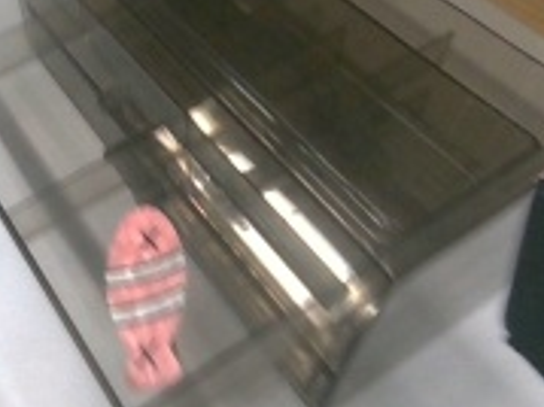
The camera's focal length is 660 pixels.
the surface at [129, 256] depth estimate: 193 millimeters
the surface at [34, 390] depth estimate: 239 millimeters
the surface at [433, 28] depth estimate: 291 millimeters
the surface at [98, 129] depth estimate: 300 millimeters
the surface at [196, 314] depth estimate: 264 millimeters
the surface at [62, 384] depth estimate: 242 millimeters
